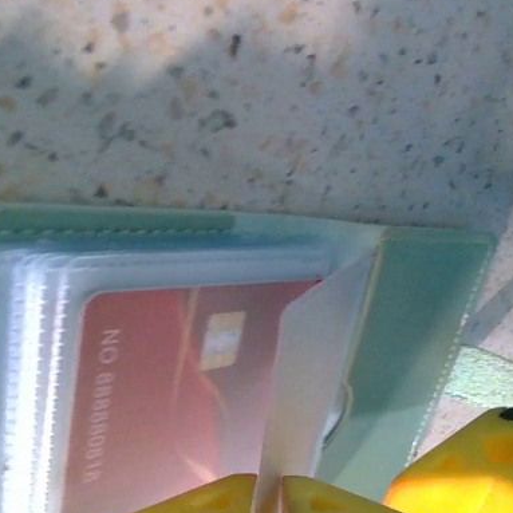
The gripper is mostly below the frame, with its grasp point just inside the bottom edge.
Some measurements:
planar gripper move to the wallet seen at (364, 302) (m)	0.023 right; 0.017 up
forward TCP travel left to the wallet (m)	0.047
